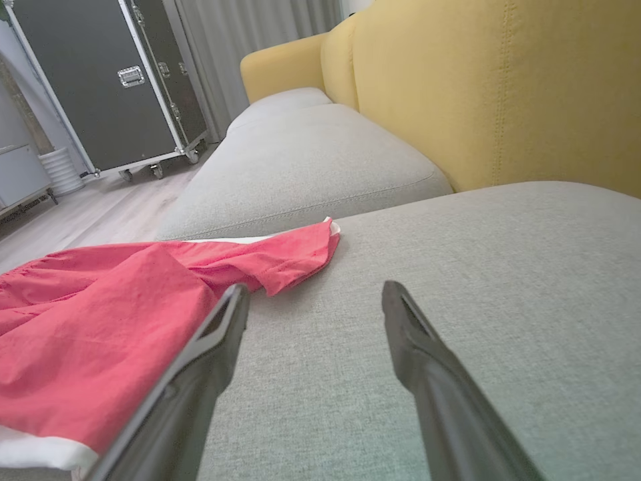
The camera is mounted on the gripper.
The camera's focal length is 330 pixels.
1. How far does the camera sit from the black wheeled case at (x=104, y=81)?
2.196 m
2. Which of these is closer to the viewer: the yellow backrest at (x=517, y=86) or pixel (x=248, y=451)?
pixel (x=248, y=451)
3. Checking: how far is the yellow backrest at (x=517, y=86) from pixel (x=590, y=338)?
0.400 m
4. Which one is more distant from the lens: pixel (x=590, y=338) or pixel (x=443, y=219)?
pixel (x=443, y=219)
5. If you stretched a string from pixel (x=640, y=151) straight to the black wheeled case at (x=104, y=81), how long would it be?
2.727 m
